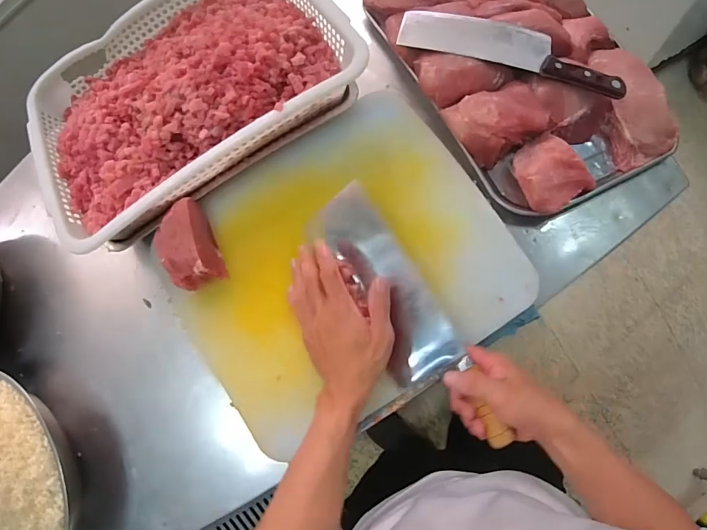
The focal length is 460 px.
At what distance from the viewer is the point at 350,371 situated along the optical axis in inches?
18.00

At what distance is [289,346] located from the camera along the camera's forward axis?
51.9cm

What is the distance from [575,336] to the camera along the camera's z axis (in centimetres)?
138.3

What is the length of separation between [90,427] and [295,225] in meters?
0.42

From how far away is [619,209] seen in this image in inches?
21.77

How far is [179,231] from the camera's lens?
1.651 ft

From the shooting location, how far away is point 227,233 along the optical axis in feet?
1.85

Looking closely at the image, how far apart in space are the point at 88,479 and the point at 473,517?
0.54 meters

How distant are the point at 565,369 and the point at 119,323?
4.241 ft

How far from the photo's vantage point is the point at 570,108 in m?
0.53

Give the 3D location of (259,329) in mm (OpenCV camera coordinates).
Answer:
(-111, 75, 526)

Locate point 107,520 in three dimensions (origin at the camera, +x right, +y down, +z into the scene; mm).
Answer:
(-367, 365, 523)

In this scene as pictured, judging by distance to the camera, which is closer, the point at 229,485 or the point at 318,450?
the point at 318,450

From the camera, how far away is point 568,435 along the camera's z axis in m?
0.39

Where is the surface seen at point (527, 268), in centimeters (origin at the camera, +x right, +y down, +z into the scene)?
(21.1, 0.1, 52.7)

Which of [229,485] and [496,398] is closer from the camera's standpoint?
[496,398]

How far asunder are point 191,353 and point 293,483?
24.8 centimetres

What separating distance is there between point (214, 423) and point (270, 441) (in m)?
0.10

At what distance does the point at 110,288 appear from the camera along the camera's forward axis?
59.5 cm

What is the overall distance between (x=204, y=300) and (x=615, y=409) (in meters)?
1.37
